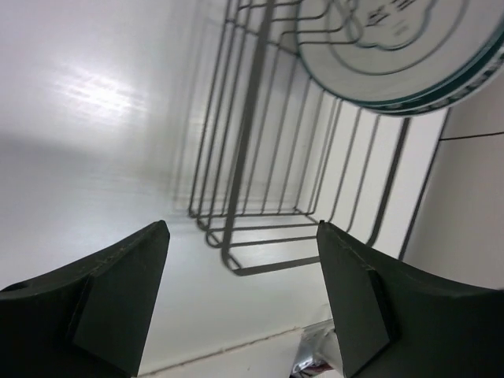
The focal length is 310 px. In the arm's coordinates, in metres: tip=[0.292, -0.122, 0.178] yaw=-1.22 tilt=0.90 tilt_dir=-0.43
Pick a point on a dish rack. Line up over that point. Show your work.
Dish rack: at (272, 122)
Going straight down, the gripper lands at: (117, 169)
Gap right in the image ≈ 0.185 m
Gap up in the image ≈ 0.032 m
Image right, in the arm's axes = (cos(yaw), sin(yaw)) = (cos(-1.22), sin(-1.22)) = (0.344, -0.939)
Image up, in the arm's axes = (-sin(yaw), cos(yaw)) = (0.939, 0.344)
Move = gap right · image right + gap up · image up = 0.185 · (0.344, -0.939) + 0.032 · (0.939, 0.344) = (0.094, -0.163) m
Target = tip + move = (0.292, -0.122) + (0.094, -0.163) = (0.386, -0.285) m
Length of the move = √(0.094² + (-0.163)²) = 0.188 m
Lined up before the move (within 0.02 m)? 0.188 ≥ 0.02, so no
